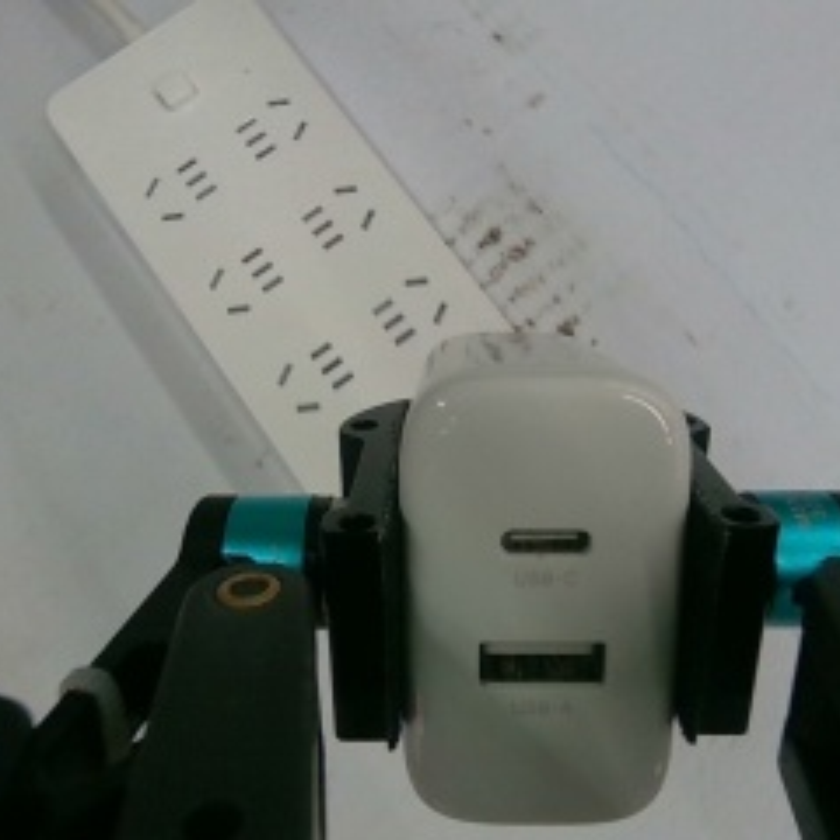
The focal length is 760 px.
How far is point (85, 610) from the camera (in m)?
0.266
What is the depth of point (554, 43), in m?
0.301
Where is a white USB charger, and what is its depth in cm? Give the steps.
Pixel: (540, 603)
Edges: (407, 579), (680, 579)
Apparent size = 680 - 407 = 273 px
True size ~ 3.0 cm
Depth = focal length * true size / apparent size = 760 * 3.0 / 273 = 8.4 cm
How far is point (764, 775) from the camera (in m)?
0.248
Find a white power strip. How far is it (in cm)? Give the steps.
Pixel: (274, 246)
Edges: (175, 306), (383, 164)
Apparent size = sqrt((383 - 175)**2 + (306 - 164)**2) = 252 px
True size ~ 8.6 cm
Depth = focal length * true size / apparent size = 760 * 8.6 / 252 = 25.9 cm
